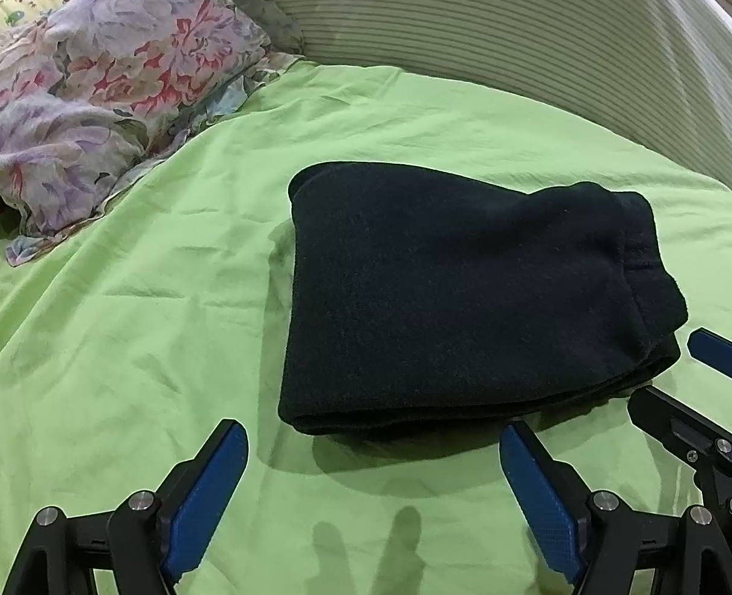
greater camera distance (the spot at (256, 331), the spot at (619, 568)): The spot at (256, 331).
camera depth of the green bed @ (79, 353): 0.202 meters.
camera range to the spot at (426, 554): 0.151 meters.
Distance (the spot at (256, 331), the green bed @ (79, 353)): 0.136 meters.
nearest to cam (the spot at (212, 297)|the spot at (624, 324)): The spot at (624, 324).
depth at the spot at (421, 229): 0.202 meters.
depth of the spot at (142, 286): 0.241 meters.
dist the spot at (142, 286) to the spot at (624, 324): 0.327 meters.
